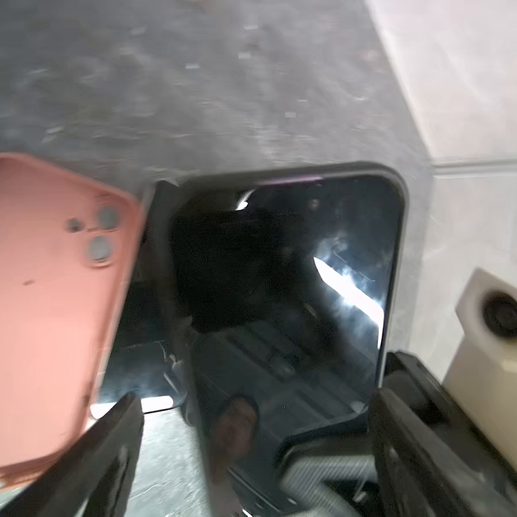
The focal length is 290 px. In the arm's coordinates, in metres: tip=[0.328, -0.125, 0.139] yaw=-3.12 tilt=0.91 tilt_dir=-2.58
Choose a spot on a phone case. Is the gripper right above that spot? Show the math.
Phone case: at (40, 259)
Where the gripper would land: (105, 330)
Error right in the image ≈ -0.030 m
Error up in the image ≈ 0.042 m
Image right, in the arm's axes = (cos(yaw), sin(yaw)) = (cos(-3.12), sin(-3.12)) = (-1.000, -0.022)
Image up, in the arm's axes = (-sin(yaw), cos(yaw)) = (0.022, -1.000)
Move = error right * image right + error up * image up = -0.030 * (-1.000, -0.022) + 0.042 * (0.022, -1.000) = (0.031, -0.041) m
Goal = tip + move = (0.328, -0.125) + (0.031, -0.041) = (0.359, -0.166) m
Distance to move = sqrt(0.031^2 + (-0.041)^2) = 0.051 m
Lined up (within 0.02 m)? 0.051 >= 0.02, so no
